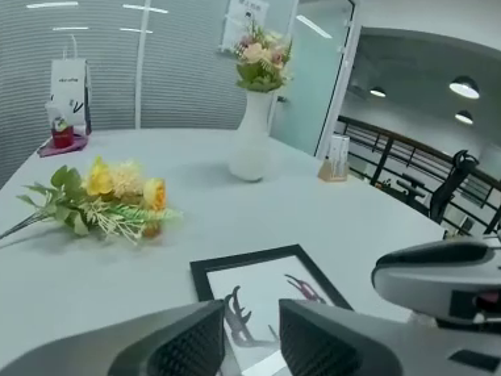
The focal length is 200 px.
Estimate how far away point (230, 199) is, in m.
0.387
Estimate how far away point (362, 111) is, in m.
4.788
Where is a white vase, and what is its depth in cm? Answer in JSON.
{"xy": [247, 162], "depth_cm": 44.8}
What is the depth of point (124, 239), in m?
0.238
